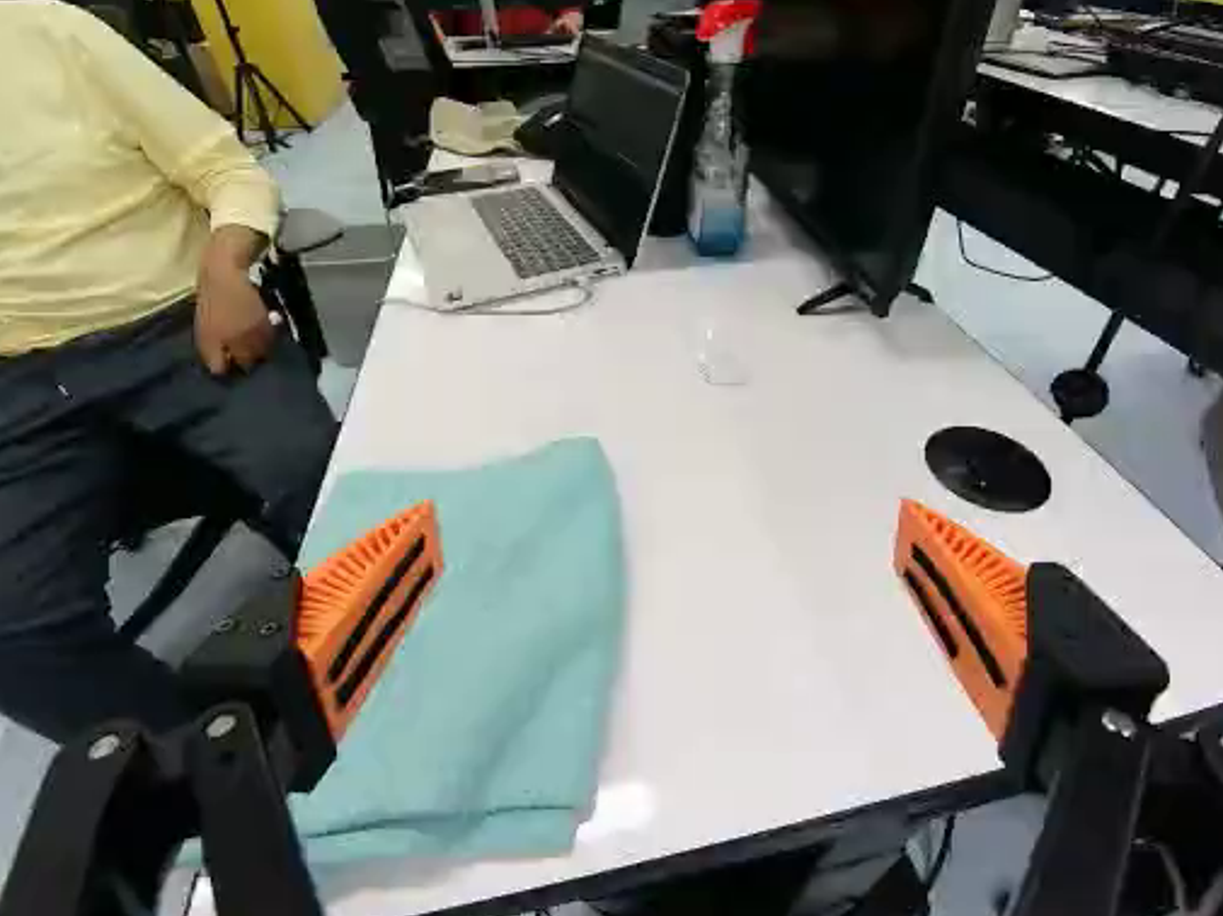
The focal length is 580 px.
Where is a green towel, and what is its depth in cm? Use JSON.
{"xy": [502, 691], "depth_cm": 30.4}
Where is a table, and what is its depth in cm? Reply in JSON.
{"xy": [831, 631], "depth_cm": 34.3}
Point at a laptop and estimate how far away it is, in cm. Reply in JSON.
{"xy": [538, 236], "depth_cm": 74.5}
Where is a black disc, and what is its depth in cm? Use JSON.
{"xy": [991, 468], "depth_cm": 44.2}
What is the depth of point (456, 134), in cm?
104.6
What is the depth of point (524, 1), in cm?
197.0
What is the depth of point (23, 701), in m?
0.616
